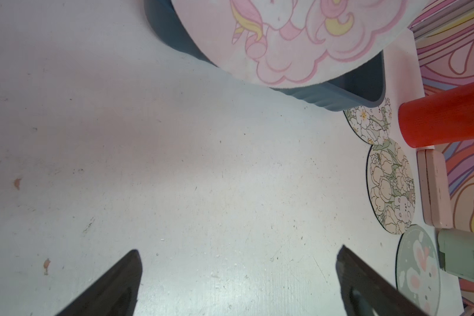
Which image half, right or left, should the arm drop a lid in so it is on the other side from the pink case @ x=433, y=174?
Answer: left
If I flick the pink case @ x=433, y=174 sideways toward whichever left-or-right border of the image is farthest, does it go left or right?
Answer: left
